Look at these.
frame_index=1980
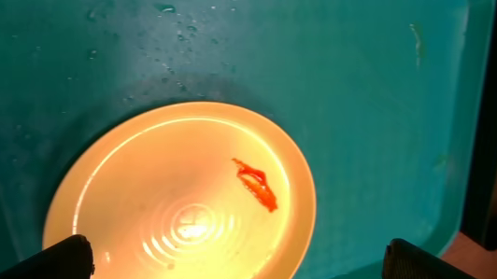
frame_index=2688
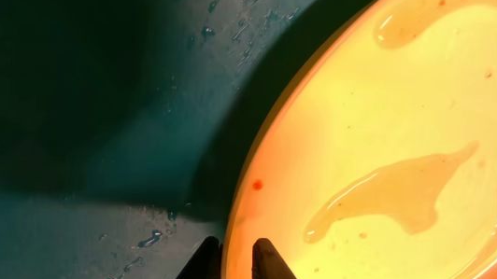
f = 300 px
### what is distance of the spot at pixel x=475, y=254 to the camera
The distance between the lens and the spot at pixel x=475, y=254 is 156 millimetres.

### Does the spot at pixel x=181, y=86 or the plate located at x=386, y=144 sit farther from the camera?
As for the spot at pixel x=181, y=86 and the plate located at x=386, y=144, the farther away is the plate located at x=386, y=144.

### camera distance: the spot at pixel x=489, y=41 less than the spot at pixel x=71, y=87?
no

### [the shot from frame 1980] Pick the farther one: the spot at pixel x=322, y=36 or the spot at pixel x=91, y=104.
Of the spot at pixel x=322, y=36 and the spot at pixel x=91, y=104, the one farther from the camera is the spot at pixel x=322, y=36.

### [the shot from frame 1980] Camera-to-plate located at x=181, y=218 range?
By my estimate, the plate located at x=181, y=218 is 218 millimetres from the camera.

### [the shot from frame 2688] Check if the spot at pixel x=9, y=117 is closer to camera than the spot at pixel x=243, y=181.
yes

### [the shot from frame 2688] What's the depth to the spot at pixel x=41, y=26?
The z-distance from the camera to the spot at pixel x=41, y=26 is 68 millimetres.

